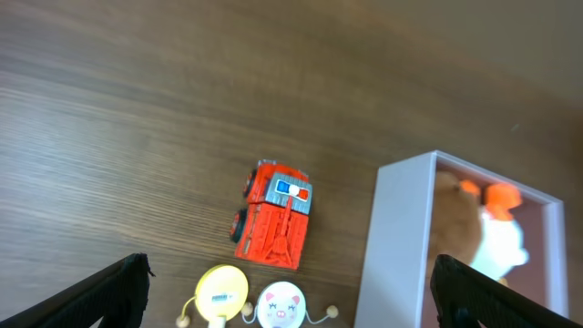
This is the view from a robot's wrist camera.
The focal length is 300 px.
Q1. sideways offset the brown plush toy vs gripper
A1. right by 15.9 centimeters

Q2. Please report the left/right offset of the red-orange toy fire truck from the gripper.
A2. left by 1.7 centimeters

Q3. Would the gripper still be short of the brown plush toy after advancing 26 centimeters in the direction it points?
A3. no

